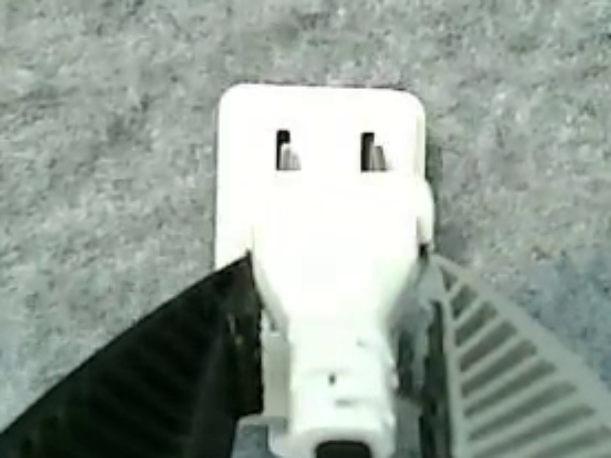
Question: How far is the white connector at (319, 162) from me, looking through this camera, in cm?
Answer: 15.1 cm

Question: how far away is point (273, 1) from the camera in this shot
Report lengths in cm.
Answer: 15.5 cm

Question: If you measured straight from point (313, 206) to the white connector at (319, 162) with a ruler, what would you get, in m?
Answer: 0.017 m

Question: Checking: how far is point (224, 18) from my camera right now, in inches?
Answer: 6.1 in

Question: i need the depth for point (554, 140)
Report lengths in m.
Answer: 0.165 m

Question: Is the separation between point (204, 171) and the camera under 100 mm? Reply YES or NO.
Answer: NO

